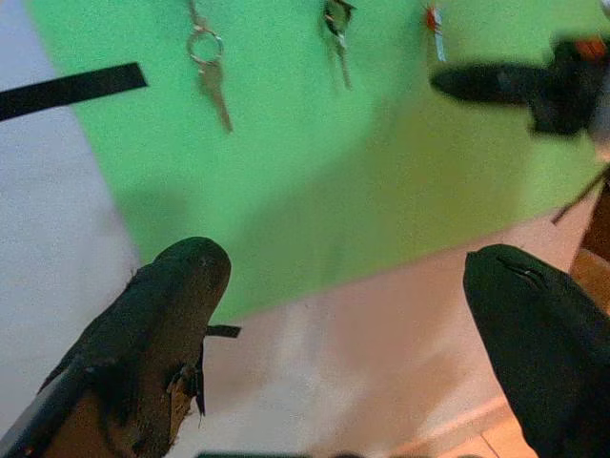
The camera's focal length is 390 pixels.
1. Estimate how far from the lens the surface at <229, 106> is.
Around 0.300m.
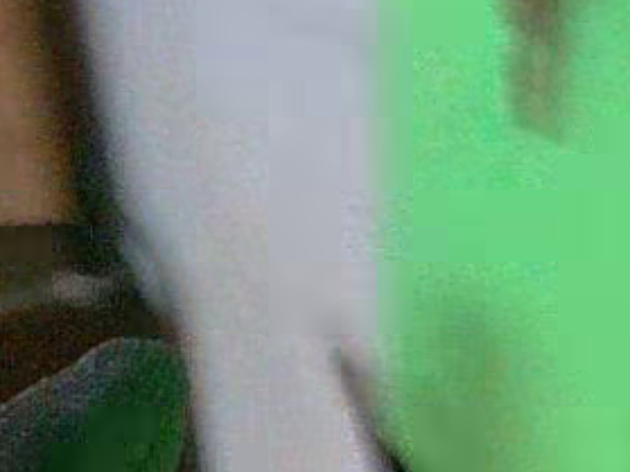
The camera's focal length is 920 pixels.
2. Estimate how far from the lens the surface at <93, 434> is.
Around 0.080m.
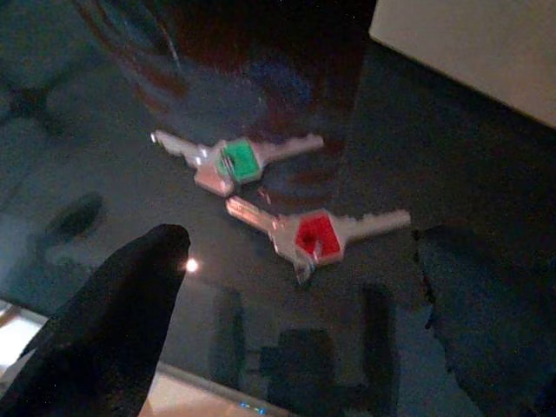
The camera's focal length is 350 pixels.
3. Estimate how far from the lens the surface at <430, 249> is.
Around 0.091m.
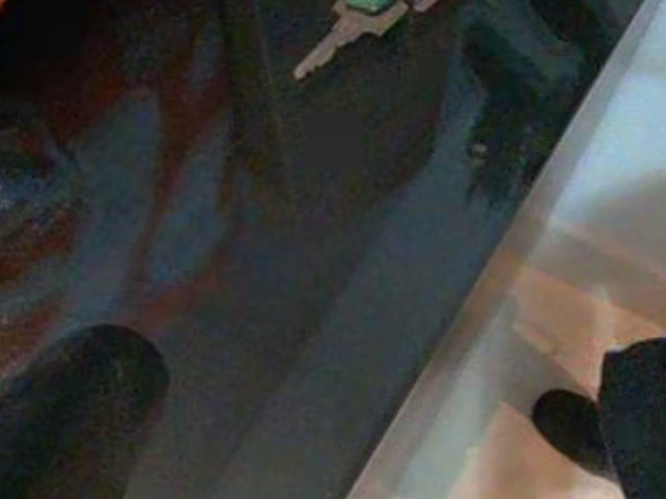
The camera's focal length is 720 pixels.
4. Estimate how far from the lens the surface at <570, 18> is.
Around 0.283m.
